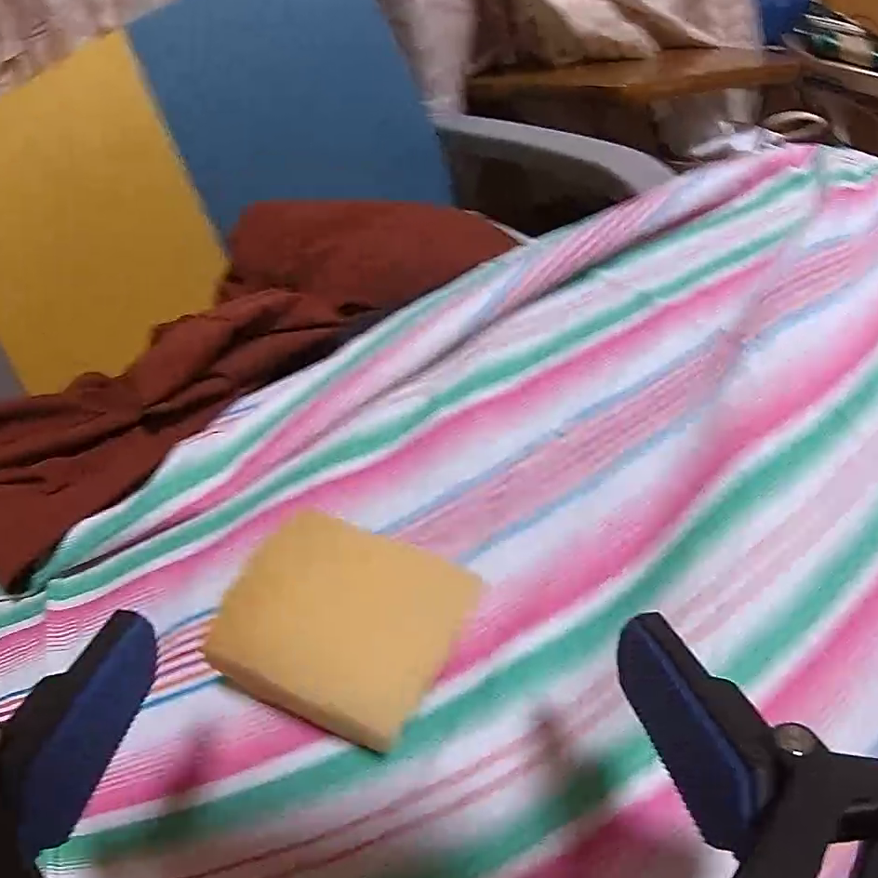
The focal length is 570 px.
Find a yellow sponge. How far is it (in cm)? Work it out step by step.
Location: (339, 622)
Endpoints: (238, 578), (439, 668)
Apparent span = sqrt((439 - 238)**2 + (668 - 578)**2) = 220 px
True span ~ 6.9 cm
Distance from the camera = focal length * true span / apparent span = 570 * 6.9 / 220 = 17.9 cm
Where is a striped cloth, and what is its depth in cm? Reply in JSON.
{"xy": [809, 405], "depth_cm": 19.3}
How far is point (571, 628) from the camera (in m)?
0.170
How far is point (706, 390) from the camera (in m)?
0.219
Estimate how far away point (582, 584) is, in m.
0.180
